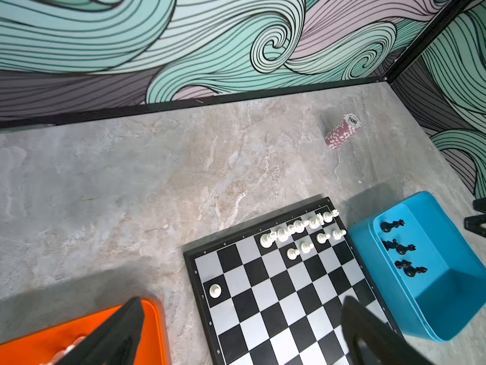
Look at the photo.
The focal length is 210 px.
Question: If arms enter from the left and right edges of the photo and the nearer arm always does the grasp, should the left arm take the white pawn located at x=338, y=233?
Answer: No.

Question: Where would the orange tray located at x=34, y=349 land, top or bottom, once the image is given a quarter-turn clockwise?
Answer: Top.

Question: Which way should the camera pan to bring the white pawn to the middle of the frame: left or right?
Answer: Right.

